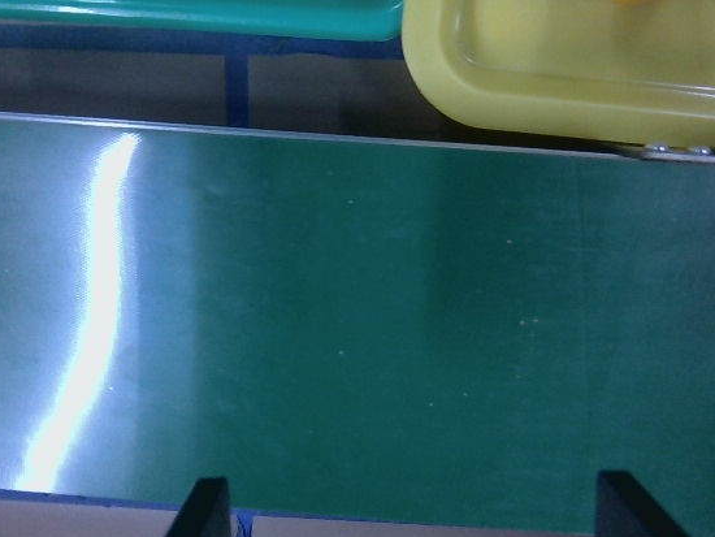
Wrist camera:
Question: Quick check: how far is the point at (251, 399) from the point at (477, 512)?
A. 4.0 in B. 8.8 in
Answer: A. 4.0 in

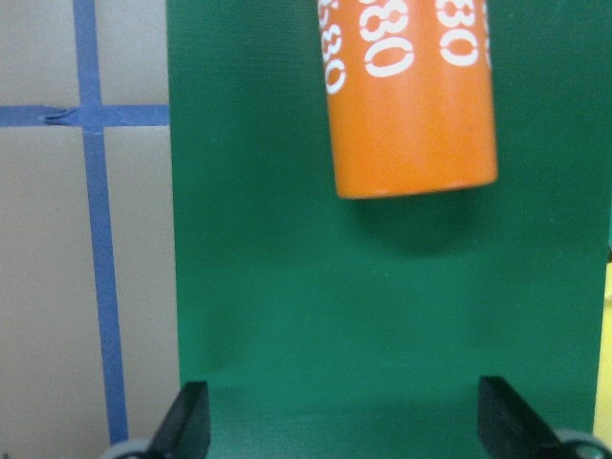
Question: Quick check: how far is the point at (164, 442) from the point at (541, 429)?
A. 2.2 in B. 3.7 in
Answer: B. 3.7 in

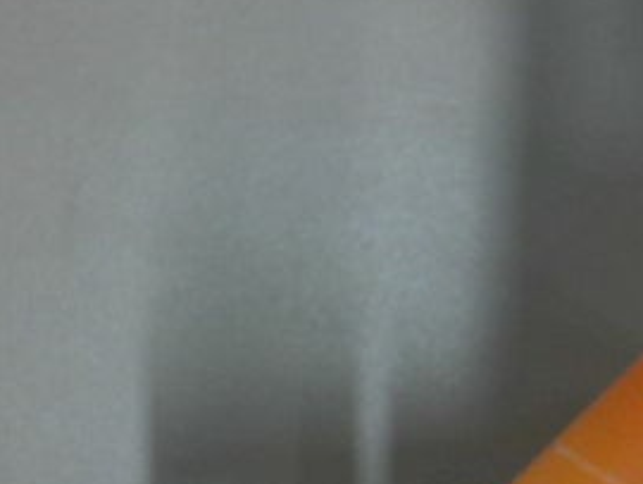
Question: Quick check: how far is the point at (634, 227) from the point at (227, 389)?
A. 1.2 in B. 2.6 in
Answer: B. 2.6 in

